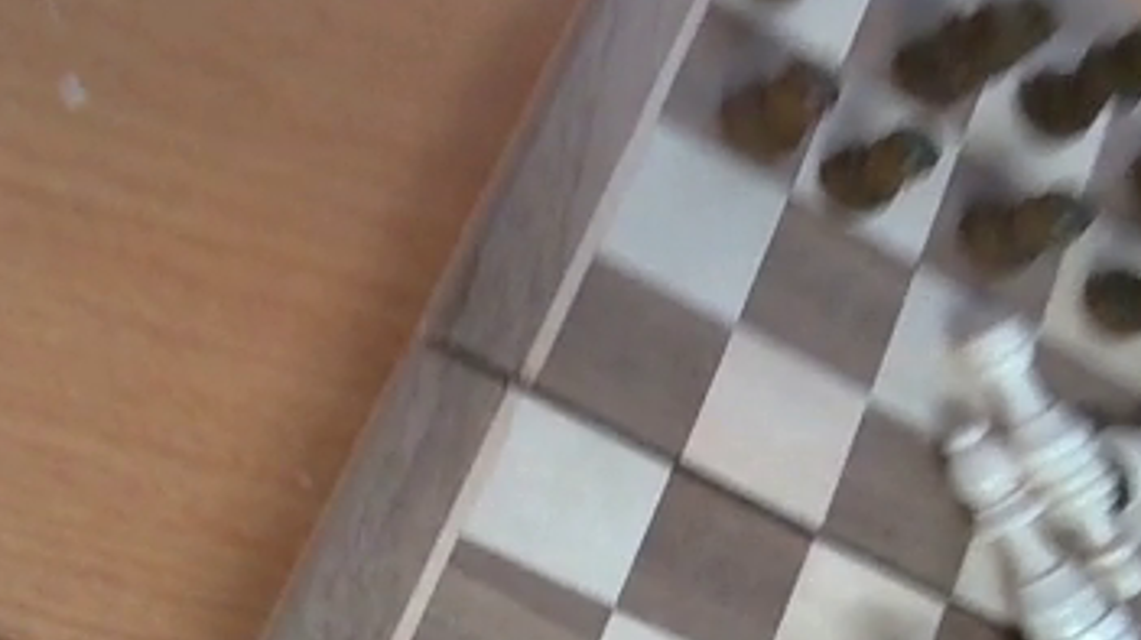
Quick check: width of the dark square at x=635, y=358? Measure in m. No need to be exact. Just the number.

0.03

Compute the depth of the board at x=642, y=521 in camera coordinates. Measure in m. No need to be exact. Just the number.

0.23

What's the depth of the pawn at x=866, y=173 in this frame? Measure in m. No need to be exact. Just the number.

0.24

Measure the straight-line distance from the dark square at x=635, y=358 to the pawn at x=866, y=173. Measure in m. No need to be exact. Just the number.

0.06

